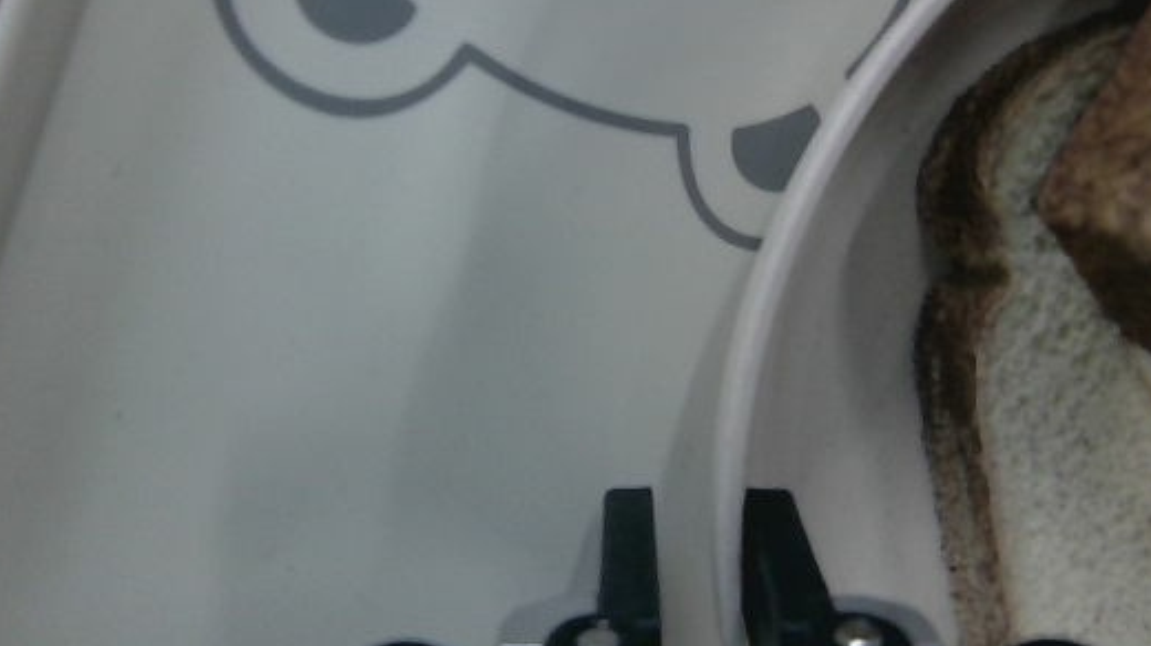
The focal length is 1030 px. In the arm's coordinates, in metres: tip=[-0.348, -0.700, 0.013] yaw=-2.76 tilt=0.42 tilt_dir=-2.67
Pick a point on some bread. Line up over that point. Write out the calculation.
Bread: pixel (1116, 527)
Going straight down, the gripper lands at: (698, 557)
Gap right in the image ≈ 0.079 m
Gap up in the image ≈ -0.007 m, after correcting for the viewing angle (in raw pixels, the point is above the landing spot)
Image right, in the arm's axes = (cos(yaw), sin(yaw)) = (cos(-2.76), sin(-2.76)) = (-0.928, -0.372)
Image up, in the arm's axes = (-sin(yaw), cos(yaw)) = (0.372, -0.928)
Move = gap right × image right + gap up × image up = 0.079 × (-0.928, -0.372) + (-0.007) × (0.372, -0.928) = (-0.076, -0.023) m
Goal = tip + move = (-0.348, -0.700) + (-0.076, -0.023) = (-0.424, -0.723) m
Length of the move = √((-0.076)² + (-0.023)²) = 0.079 m
Lined up already (within 0.02 m)? 0.079 ≥ 0.02, so no
